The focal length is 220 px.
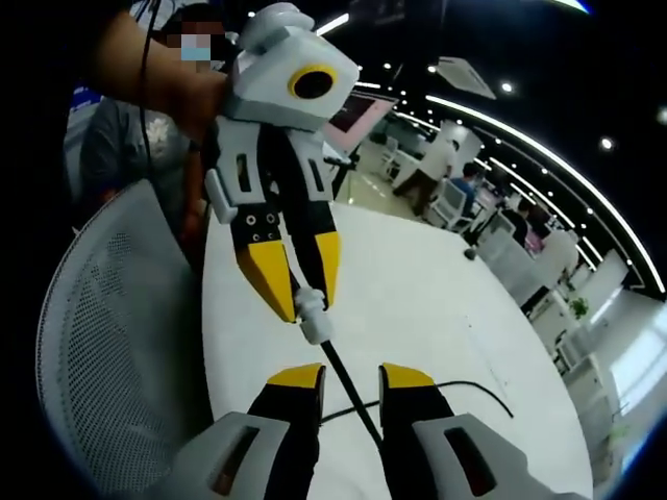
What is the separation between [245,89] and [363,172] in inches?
178.93

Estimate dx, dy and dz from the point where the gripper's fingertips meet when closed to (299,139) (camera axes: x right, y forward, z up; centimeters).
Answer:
(-3.7, 2.1, 15.2)

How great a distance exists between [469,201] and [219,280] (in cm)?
292.6

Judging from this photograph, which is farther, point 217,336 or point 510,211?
point 510,211

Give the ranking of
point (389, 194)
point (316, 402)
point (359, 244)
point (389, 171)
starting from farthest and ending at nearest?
point (389, 171)
point (389, 194)
point (359, 244)
point (316, 402)

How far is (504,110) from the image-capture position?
103.42 inches

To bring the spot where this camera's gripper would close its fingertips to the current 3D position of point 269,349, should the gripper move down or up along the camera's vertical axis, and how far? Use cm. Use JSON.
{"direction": "down", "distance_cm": 6.2}

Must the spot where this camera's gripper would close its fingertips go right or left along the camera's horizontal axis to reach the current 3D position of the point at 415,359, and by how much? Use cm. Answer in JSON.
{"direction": "right", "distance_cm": 13.0}

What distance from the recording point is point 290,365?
0.879 ft

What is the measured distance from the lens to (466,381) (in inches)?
14.27

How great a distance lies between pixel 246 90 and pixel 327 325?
5.78 inches

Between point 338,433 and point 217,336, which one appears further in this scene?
point 217,336

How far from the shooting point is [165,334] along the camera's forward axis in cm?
20.7

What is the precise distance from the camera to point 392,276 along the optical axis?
536mm

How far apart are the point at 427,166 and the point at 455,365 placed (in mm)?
3503

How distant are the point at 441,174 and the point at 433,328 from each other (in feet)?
10.96

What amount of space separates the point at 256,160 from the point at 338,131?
658 mm

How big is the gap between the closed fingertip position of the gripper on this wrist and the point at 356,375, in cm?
20.6

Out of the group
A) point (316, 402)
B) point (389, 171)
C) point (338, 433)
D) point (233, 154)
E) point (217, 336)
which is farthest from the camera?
point (389, 171)

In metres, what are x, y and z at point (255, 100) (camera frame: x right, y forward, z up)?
(-0.051, 0.096, 0.092)

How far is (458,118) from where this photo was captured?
431.6 cm

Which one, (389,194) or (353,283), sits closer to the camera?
(353,283)

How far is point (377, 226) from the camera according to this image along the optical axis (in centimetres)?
72.2

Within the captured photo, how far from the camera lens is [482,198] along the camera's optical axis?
9.703 ft

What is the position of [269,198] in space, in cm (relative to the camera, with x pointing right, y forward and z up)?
(-4.5, 12.7, 3.7)

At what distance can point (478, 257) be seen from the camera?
1.06 m

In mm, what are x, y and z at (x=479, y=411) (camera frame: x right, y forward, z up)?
(285, 309, -320)
